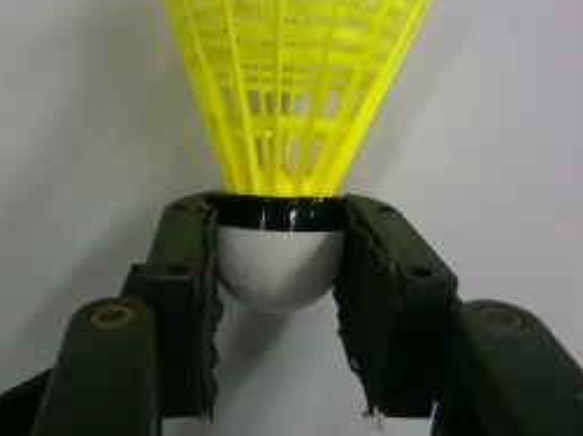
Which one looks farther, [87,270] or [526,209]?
[526,209]

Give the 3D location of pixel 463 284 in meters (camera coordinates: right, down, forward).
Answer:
(0.042, 0.017, 0.132)

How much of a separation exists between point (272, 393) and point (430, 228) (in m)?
0.057

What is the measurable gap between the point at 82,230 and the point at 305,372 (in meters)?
0.063

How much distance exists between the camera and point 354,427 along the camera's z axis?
0.398ft

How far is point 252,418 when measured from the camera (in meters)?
0.117

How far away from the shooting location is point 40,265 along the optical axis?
0.112m

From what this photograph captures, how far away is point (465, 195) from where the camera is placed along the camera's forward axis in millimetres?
135

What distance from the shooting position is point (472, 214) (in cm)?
13.5

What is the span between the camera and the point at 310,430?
0.119 meters

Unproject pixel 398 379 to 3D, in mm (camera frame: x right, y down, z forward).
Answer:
(15, 24, 76)

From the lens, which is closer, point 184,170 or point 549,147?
point 184,170

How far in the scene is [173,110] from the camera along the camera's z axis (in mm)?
123

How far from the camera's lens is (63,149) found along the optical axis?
11.7cm

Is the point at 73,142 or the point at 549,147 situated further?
the point at 549,147

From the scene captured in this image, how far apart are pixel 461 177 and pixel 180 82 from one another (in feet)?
0.249

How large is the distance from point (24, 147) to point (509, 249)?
12.4 cm

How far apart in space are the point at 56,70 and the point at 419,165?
9.5cm

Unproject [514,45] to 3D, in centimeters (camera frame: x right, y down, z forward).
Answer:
(6.0, -4.7, 14.5)

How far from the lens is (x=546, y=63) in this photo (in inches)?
5.74

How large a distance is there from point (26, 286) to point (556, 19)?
0.512 ft
